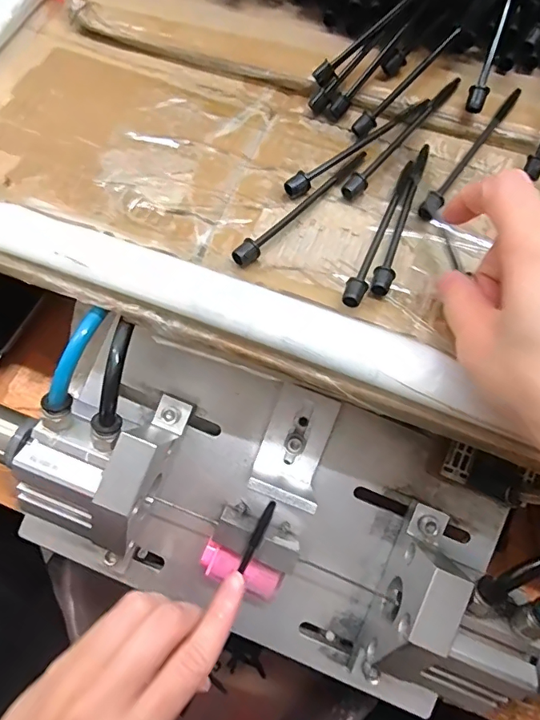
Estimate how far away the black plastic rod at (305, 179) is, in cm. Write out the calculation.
Edge pixels: (288, 196), (427, 99)
Actual span: about 9.5 cm
Apparent span = sqrt((427 - 288)^2 + (196 - 99)^2) = 169 px
Focal length: about 470 px
Distance from the camera = focal length * actual span / apparent span = 470 * 9.5 / 169 = 26.4 cm
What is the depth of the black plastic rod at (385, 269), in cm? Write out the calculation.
Edge pixels: (429, 146), (373, 295)
Actual span: about 8.5 cm
Apparent span = sqrt((429 - 373)^2 + (295 - 146)^2) = 159 px
Distance from the camera = focal length * actual span / apparent span = 470 * 8.5 / 159 = 25.1 cm
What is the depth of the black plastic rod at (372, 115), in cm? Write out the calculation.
Edge pixels: (457, 26), (356, 137)
Actual span: about 8.5 cm
Apparent span = sqrt((457 - 356)^2 + (137 - 26)^2) = 150 px
Distance from the camera = focal length * actual span / apparent span = 470 * 8.5 / 150 = 26.6 cm
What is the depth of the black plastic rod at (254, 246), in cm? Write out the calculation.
Edge pixels: (237, 266), (361, 152)
Actual span: about 8.9 cm
Apparent span = sqrt((361 - 237)^2 + (266 - 152)^2) = 168 px
Distance from the camera = focal length * actual span / apparent span = 470 * 8.9 / 168 = 24.9 cm
